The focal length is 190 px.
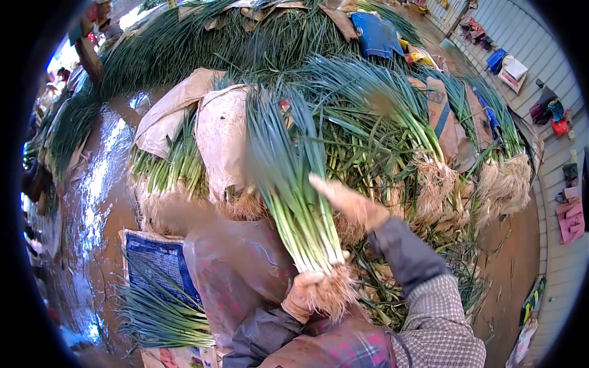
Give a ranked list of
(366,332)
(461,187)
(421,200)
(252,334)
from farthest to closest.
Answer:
(461,187)
(421,200)
(252,334)
(366,332)

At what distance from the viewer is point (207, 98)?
66.7 cm

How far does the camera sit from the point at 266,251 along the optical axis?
377 millimetres

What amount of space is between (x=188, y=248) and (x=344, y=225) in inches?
16.30

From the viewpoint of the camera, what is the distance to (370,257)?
0.759 m

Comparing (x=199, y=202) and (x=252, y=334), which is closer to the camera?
(x=252, y=334)

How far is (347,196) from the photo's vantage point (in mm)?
377

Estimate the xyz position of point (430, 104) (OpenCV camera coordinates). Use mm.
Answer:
(516, -367, 617)

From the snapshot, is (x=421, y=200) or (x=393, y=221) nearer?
(x=393, y=221)

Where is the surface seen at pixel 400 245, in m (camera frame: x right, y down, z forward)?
(0.174, 0.104, 0.321)

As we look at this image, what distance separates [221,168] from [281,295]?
381mm

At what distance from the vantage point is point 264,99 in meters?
0.705

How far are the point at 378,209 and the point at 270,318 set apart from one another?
12.16 inches

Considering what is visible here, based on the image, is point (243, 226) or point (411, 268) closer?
point (411, 268)

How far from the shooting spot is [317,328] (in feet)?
1.121

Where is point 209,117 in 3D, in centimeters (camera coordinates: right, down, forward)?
(-38.4, -28.1, 61.5)

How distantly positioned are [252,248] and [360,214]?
23.0 centimetres

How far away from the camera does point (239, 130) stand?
23.38 inches

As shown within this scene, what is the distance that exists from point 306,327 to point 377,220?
0.956 ft

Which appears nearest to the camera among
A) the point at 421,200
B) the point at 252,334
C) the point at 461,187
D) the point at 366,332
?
the point at 366,332

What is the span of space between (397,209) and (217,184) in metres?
0.550

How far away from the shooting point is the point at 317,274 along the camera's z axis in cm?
31.4

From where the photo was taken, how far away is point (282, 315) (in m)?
0.319
